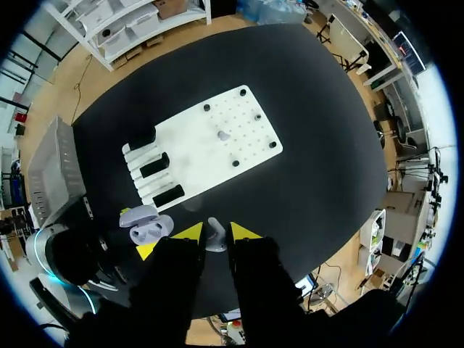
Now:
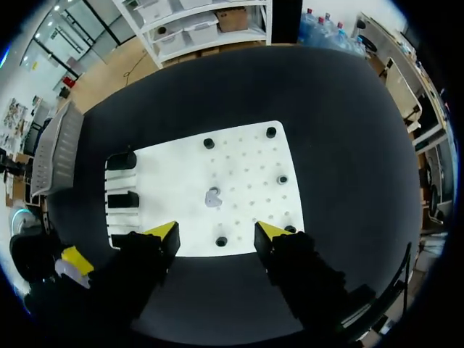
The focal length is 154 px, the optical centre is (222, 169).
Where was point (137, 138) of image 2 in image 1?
[146, 120]
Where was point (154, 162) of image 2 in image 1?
[169, 130]
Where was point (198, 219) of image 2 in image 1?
[215, 155]
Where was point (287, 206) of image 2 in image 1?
[266, 132]
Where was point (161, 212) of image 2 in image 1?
[187, 163]
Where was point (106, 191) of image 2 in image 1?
[133, 169]
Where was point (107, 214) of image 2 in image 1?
[138, 189]
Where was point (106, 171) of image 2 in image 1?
[126, 155]
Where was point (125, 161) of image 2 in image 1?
[148, 137]
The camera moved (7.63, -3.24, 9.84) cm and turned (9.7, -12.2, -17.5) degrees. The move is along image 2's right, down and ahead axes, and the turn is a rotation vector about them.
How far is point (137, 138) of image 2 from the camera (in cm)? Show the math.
Same point in image 1: (146, 120)
Lens distortion: too large to triangulate
Depth ≈ 22.5 cm
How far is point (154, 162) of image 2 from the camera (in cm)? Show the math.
Same point in image 1: (169, 130)
Lens distortion: too large to triangulate
Depth ≈ 20.4 cm
